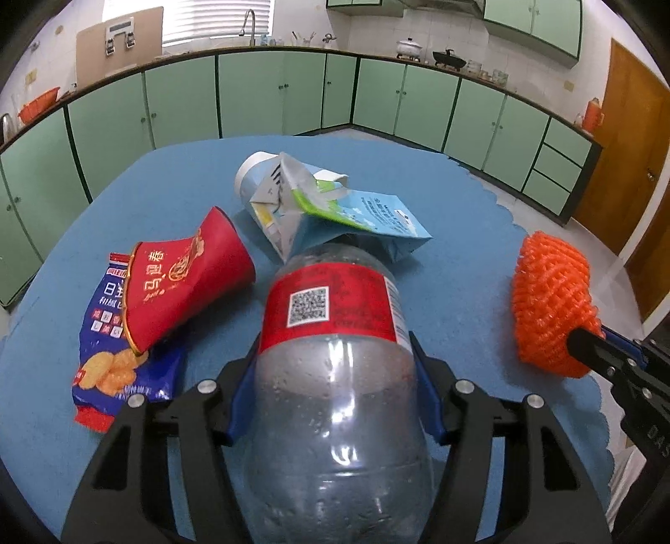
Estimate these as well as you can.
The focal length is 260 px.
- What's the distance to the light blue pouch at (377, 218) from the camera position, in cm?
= 15.5
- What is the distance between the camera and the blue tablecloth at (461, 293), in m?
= 0.169
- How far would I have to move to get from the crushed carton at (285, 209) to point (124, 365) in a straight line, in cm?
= 12.0
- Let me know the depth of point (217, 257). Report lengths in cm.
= 11.9
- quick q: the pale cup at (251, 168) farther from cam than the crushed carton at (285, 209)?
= Yes
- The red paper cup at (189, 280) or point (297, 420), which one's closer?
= point (297, 420)
